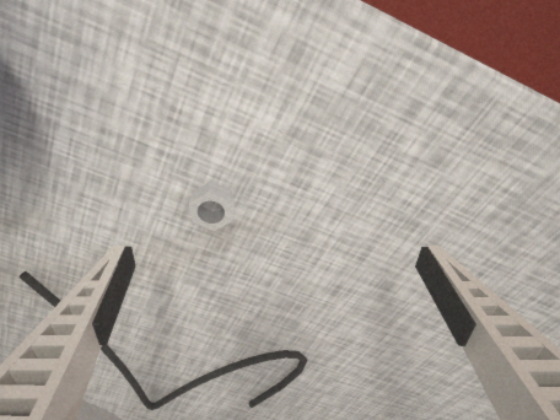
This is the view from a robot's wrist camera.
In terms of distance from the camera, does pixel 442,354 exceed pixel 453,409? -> Nope
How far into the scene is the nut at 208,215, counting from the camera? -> 0.174 m
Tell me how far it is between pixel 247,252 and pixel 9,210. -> 0.124 m
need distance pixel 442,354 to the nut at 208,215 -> 0.181 m
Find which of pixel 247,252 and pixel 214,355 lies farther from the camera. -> Pixel 214,355
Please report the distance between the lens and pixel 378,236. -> 0.192 m
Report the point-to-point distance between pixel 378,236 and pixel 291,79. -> 0.094 m
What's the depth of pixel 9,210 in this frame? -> 0.173 m
